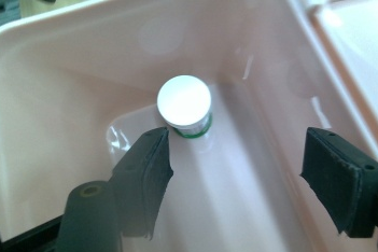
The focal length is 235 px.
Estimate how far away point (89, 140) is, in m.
0.201
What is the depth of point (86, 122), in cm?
19.9
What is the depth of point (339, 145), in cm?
8.3
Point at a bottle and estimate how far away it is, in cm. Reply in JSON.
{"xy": [184, 106], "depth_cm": 17.6}
